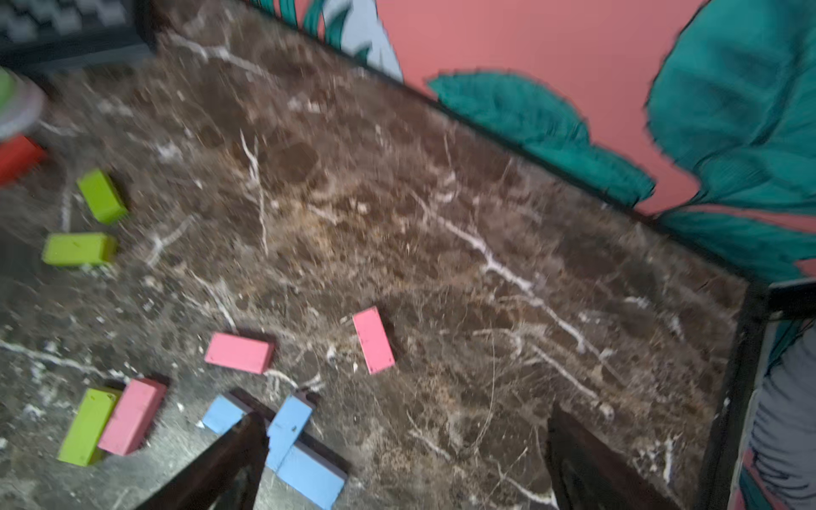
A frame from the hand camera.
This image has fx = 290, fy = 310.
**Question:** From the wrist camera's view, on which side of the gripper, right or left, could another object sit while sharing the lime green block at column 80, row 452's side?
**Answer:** Left

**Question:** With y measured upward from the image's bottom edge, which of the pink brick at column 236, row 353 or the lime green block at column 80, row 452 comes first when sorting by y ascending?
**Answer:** The lime green block

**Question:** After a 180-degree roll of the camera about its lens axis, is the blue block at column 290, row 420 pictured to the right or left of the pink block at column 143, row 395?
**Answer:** Left

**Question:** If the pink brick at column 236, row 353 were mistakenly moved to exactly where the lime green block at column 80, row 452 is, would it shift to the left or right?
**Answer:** Left

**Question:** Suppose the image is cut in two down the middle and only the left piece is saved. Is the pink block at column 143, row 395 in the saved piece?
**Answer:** Yes

